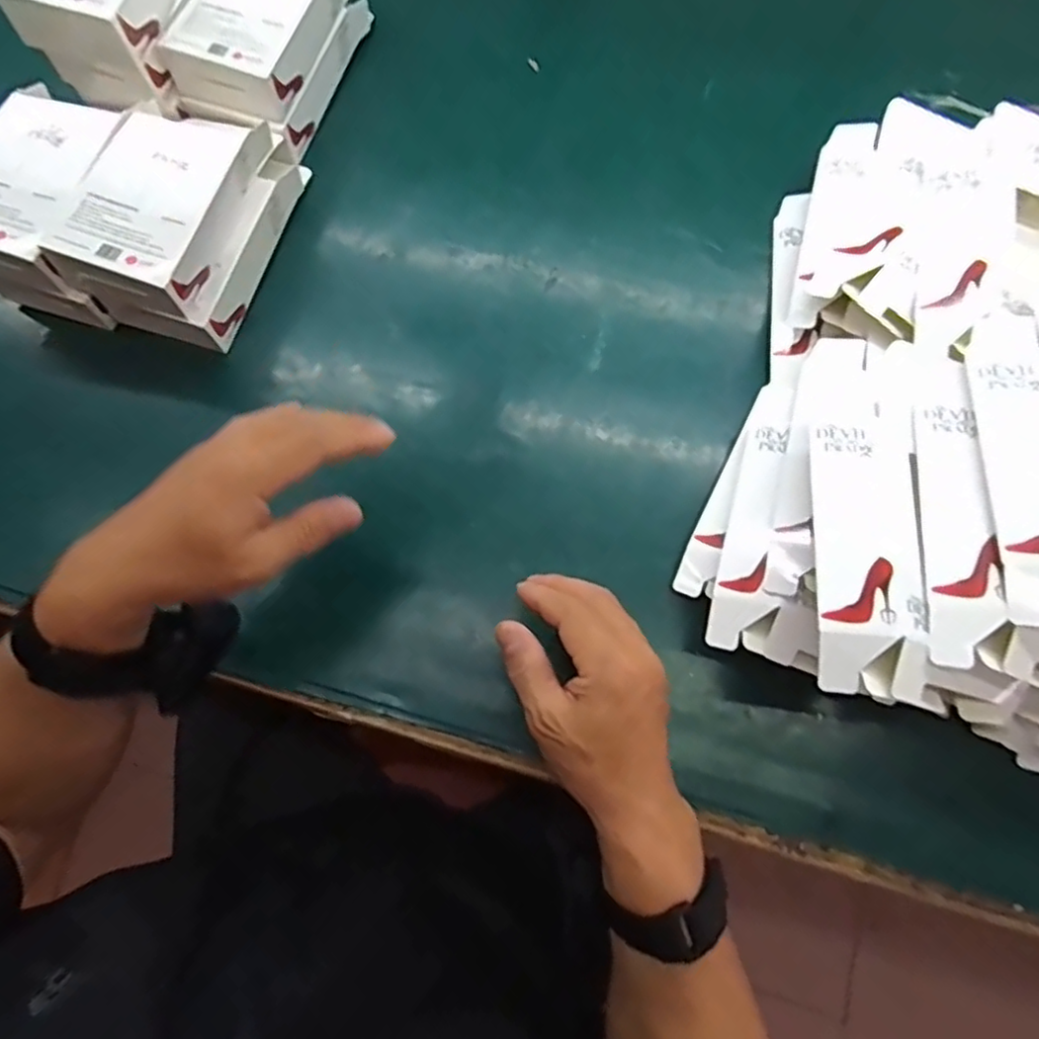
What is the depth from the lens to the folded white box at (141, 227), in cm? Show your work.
Edges: (205, 121), (109, 314)
Physical size across the line of sight ≈ 16.0 cm
Size in pixels = √((205 - 109)² + (314 - 121)²) = 216 px
Focal length ≈ 630 px
Depth = focal length · physical size / size in pixels = 630 · 16.0 / 216 = 46.7 cm
